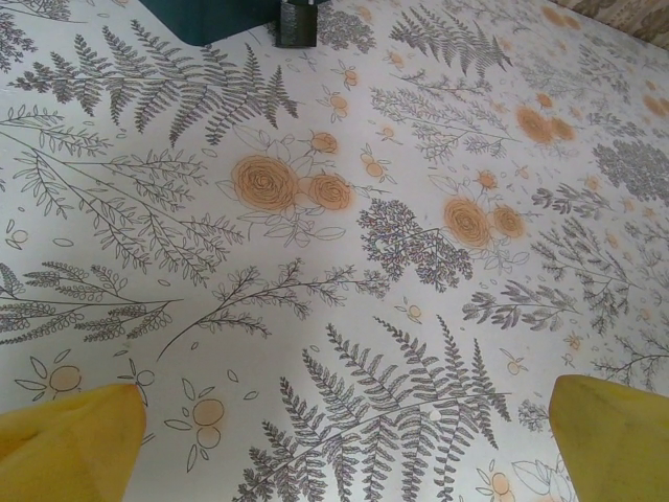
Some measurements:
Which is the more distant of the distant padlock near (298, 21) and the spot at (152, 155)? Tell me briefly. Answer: It would be the distant padlock near (298, 21).
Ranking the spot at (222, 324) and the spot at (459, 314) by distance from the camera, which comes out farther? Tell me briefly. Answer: The spot at (459, 314) is more distant.
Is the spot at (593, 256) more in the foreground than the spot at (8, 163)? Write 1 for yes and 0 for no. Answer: 0
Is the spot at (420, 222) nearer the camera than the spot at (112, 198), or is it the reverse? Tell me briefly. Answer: The spot at (112, 198) is closer.
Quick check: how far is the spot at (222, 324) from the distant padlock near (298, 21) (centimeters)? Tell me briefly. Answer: Somewhere around 22.5 cm.
